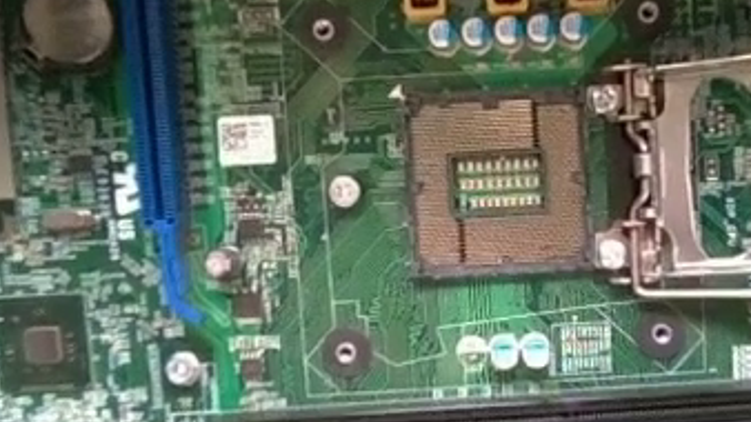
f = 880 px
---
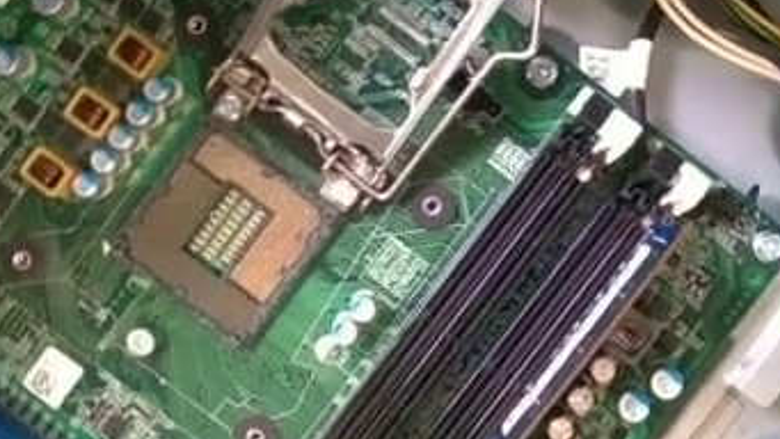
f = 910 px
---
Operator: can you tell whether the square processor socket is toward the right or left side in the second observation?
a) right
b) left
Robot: b
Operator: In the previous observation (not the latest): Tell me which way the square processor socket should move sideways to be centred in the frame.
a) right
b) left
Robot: b
